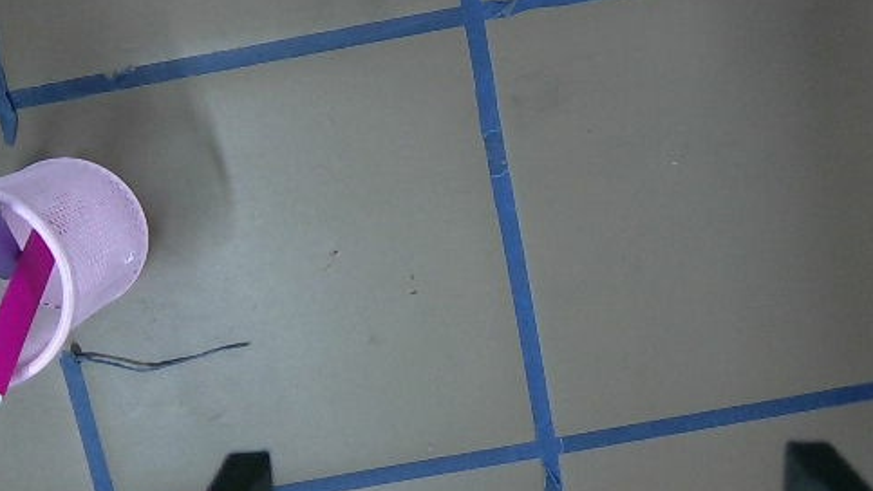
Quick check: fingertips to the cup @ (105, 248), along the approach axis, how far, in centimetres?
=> Close to 23.7 centimetres.
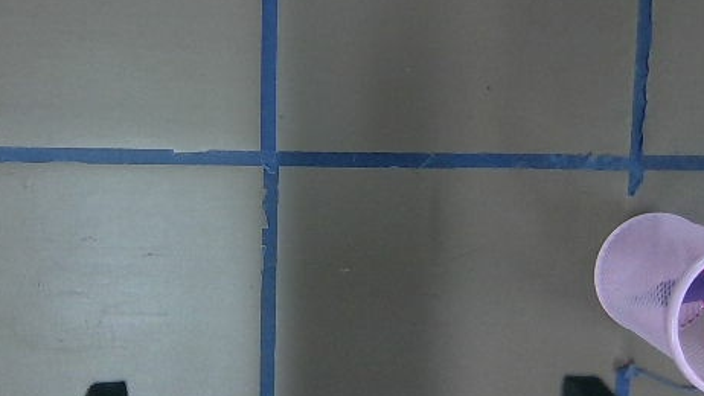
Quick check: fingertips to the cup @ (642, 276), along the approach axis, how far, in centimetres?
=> Close to 25.0 centimetres.
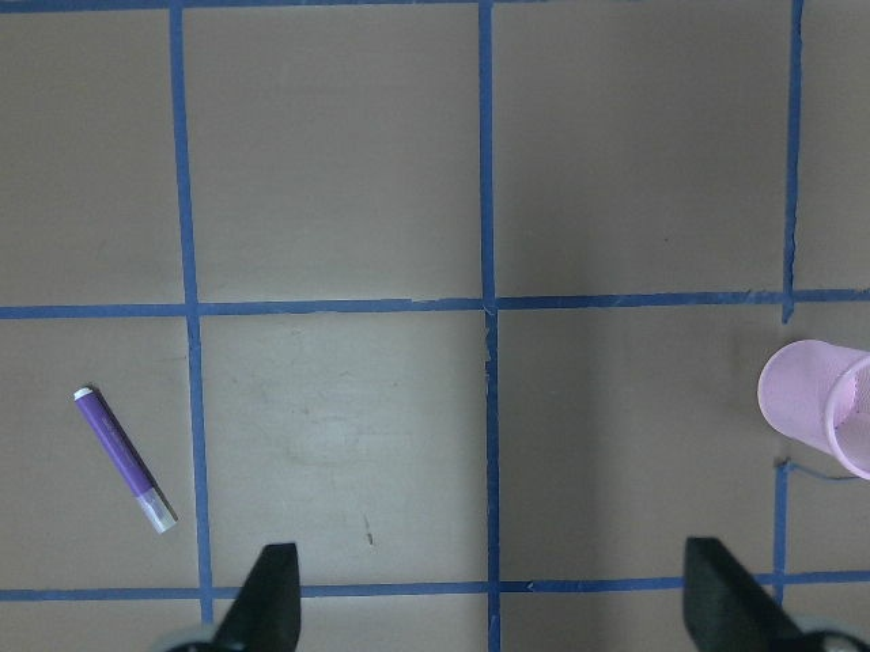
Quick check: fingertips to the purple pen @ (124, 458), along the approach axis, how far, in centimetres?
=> Close to 34.2 centimetres.
